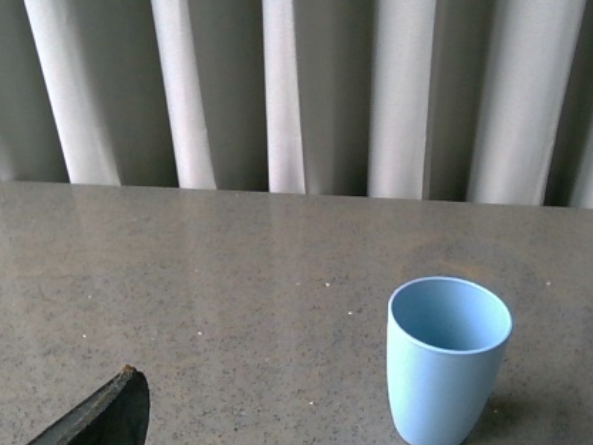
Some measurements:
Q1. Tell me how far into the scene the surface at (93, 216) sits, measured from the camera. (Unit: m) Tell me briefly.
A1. The surface at (93, 216) sits 0.711 metres from the camera.

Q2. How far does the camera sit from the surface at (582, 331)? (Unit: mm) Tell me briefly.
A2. The camera sees the surface at (582, 331) at a depth of 491 millimetres.

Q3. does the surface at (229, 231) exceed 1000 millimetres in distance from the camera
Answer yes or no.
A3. No.

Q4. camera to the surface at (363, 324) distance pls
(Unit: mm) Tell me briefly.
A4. From the viewpoint of this photo, the surface at (363, 324) is 504 millimetres away.

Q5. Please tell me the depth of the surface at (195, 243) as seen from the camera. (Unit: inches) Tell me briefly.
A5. The distance from the camera to the surface at (195, 243) is 25.3 inches.

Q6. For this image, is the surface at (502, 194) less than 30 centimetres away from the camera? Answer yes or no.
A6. No.

